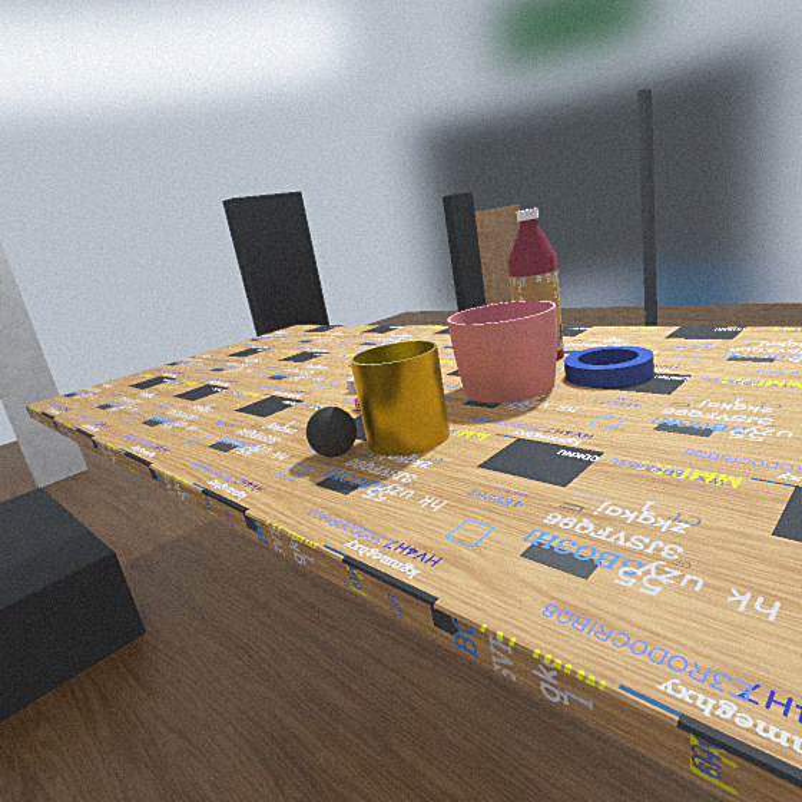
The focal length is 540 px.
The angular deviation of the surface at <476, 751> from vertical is 90 degrees.
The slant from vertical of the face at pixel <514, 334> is 2 degrees.
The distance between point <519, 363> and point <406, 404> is 176 mm.
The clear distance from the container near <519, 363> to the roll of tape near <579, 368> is 12 mm.
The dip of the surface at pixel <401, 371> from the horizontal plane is 90 degrees.
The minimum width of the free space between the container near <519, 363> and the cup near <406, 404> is 71 mm.
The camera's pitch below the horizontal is 18 degrees.
